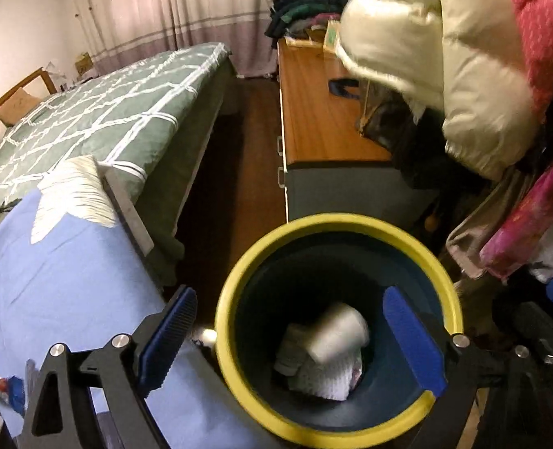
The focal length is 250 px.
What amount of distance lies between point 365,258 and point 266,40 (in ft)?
8.665

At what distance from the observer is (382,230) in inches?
10.06

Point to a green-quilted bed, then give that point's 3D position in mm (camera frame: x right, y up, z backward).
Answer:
(97, 117), at (-851, 501, -883)

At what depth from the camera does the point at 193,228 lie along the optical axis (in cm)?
127.2

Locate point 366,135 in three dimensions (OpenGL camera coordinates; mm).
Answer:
(223, 222, -571)

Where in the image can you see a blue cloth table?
[65, 280]

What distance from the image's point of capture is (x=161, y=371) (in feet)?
0.225

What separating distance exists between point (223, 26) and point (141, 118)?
2034 millimetres

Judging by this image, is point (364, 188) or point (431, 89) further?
point (364, 188)

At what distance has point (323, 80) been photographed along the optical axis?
2.805 ft

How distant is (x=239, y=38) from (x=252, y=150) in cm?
146.6

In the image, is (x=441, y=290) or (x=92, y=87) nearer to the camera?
(x=441, y=290)

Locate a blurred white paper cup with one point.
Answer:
(340, 335)

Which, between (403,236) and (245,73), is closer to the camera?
(403,236)

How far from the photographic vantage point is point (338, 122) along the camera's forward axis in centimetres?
63.1

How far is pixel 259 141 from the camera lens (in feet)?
5.731

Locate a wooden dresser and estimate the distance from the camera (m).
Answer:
(318, 117), 0.659 m

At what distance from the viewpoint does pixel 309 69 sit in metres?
0.963

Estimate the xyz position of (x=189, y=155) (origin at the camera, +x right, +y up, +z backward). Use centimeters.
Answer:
(-38.2, 30.2, -103.2)

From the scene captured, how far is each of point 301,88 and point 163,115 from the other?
1.653ft

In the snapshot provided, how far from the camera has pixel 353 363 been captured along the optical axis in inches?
12.94
